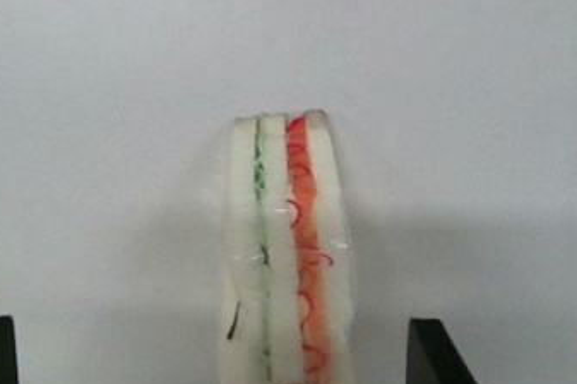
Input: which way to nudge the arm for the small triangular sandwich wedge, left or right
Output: Right
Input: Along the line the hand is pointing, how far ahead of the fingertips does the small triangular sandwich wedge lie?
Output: Approximately 8.8 cm
